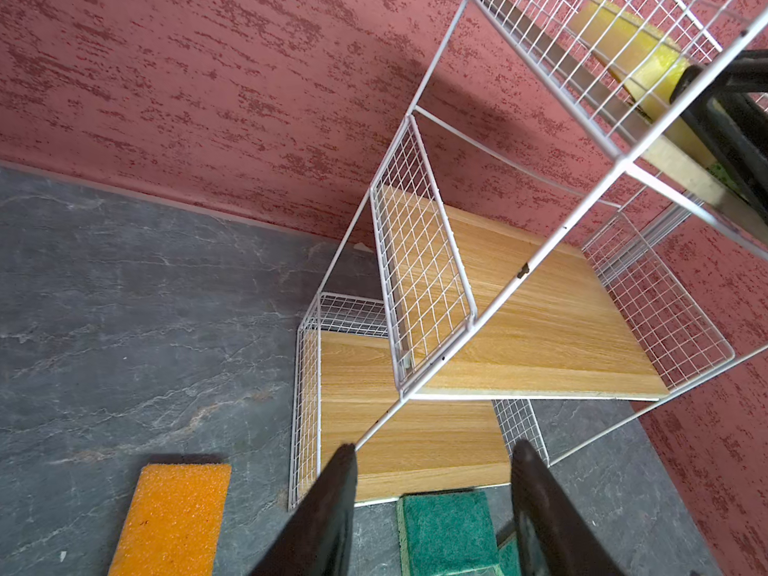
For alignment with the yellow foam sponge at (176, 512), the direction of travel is left.
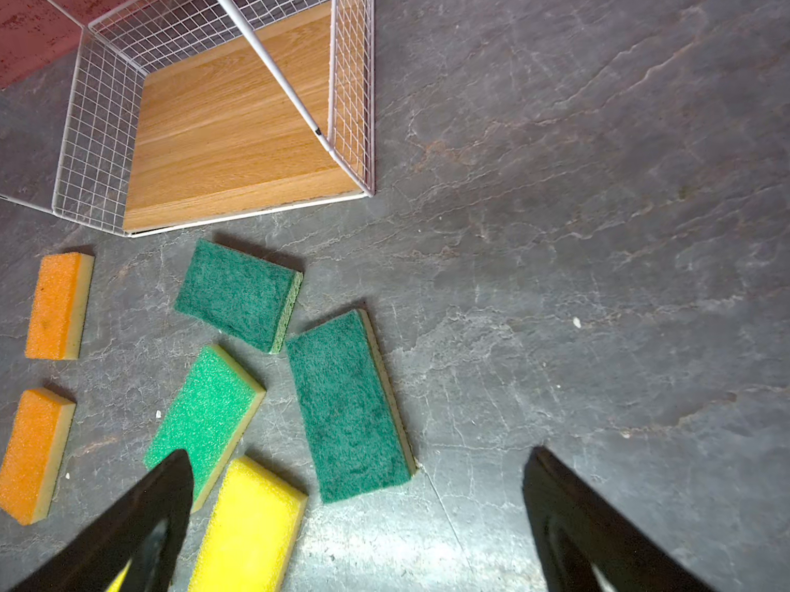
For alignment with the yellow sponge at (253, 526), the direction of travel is left.
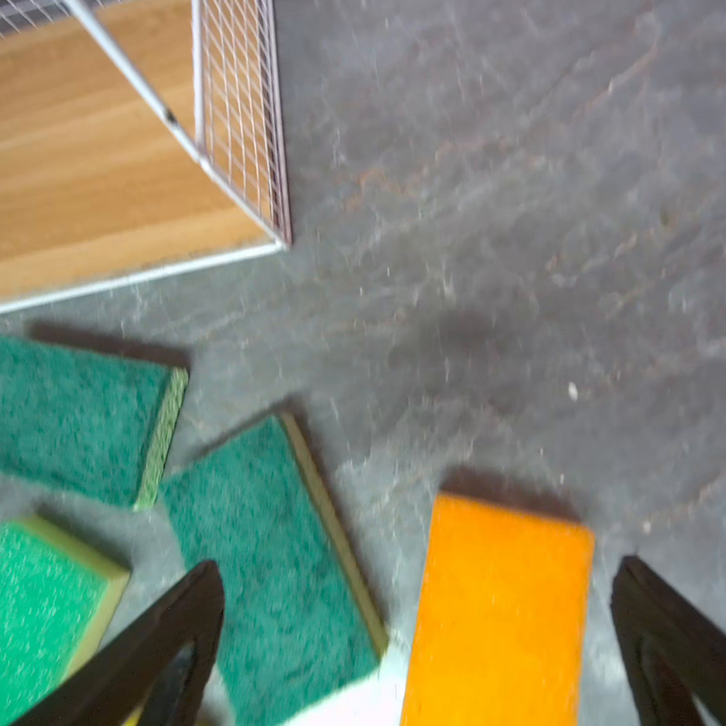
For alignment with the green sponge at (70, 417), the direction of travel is left.
